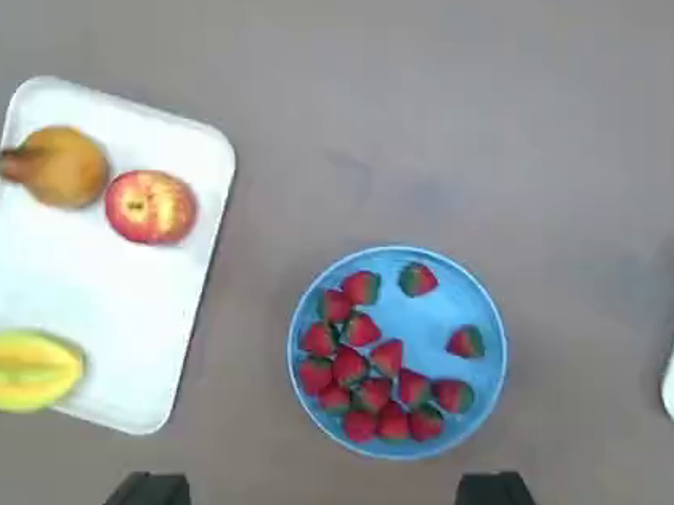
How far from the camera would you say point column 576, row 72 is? around 541 millimeters
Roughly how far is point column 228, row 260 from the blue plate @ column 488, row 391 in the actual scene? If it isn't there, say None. around 270 millimeters
